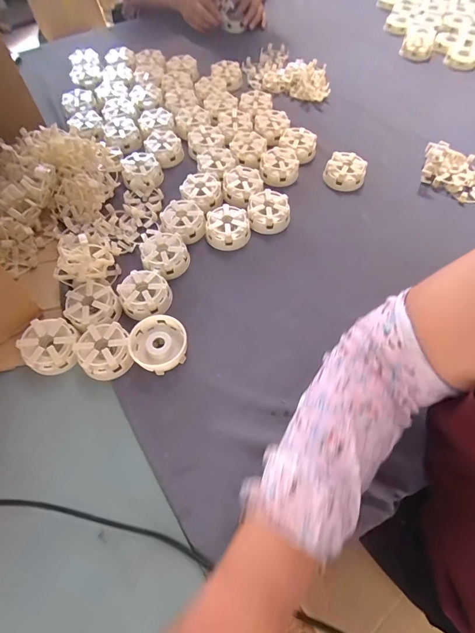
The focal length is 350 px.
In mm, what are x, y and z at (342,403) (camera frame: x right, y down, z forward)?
(86, 72, 284)

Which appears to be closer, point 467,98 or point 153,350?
point 153,350

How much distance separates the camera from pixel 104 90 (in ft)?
2.320

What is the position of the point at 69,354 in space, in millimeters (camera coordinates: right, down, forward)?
(-200, 45, 411)

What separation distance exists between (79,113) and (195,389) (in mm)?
602

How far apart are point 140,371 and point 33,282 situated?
20.8 cm

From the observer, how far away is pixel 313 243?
52.1cm

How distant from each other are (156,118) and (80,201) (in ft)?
0.812

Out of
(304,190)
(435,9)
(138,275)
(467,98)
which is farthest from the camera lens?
(435,9)

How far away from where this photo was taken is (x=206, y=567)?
316mm

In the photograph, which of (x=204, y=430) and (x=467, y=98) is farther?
(x=467, y=98)

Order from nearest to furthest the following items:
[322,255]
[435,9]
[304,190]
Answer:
1. [322,255]
2. [304,190]
3. [435,9]

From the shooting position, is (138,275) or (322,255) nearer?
(138,275)

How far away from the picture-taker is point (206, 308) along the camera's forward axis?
457mm

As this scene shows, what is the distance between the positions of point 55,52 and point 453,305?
3.275 feet

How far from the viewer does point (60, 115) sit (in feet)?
2.284

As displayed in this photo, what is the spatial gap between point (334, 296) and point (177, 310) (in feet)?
0.696

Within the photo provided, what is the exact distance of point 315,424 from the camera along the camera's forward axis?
28.6 cm

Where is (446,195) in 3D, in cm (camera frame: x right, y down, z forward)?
(34.3, -19.9, 56.6)

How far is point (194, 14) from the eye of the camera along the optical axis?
850mm

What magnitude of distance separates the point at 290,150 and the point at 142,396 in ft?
1.543

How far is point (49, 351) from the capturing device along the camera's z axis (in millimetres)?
408

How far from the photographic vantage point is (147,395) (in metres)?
0.400
